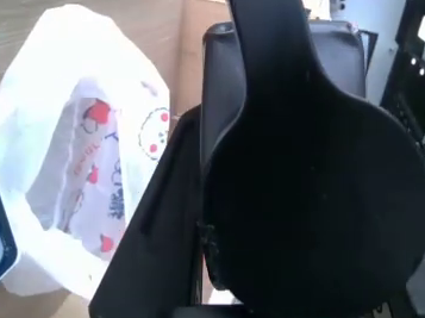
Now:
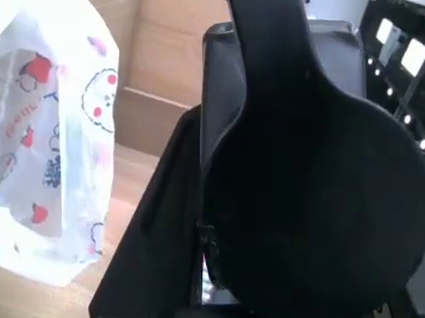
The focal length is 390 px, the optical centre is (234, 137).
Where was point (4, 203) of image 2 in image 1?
[76, 235]
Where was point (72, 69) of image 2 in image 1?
[127, 110]
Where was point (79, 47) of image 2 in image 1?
[133, 90]
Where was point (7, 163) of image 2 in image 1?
[76, 199]
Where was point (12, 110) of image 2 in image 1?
[78, 151]
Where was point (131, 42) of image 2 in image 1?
[175, 75]
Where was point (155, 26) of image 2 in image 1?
[197, 57]
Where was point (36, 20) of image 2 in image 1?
[95, 71]
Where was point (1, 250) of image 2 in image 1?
[78, 280]
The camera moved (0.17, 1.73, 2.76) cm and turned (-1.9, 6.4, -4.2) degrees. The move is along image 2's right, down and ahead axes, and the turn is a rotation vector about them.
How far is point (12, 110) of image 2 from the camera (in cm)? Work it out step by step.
Match in image 1: (78, 151)
Lens distortion: small
With the camera's turn undone = (78, 151) rotated by (1.9, -6.4, 4.2) degrees = (25, 125)
Disparity in y = 125 - 110 = 15 px
Pixels from centre = 125 - 137 = -12 px
Depth = (focal length × move down - pixels from centre × move ahead) / disparity = (390 × 1.73 - (-12) × 2.76) / 15 = (674.7 - (-33.12)) / 15 = 707.82 / 15 = 47.2 cm
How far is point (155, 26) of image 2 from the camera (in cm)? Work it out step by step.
Match in image 1: (197, 57)
Lens distortion: small
With the camera's turn undone = (197, 57) rotated by (1.9, -6.4, 4.2) degrees = (159, 38)
Disparity in y = 38 - 26 = 12 px
Pixels from centre = 38 - 137 = -99 px
Depth = (focal length × move down - pixels from centre × move ahead) / disparity = (390 × 1.73 - (-99) × 2.76) / 12 = (674.7 - (-273.24)) / 12 = 947.94 / 12 = 79.0 cm
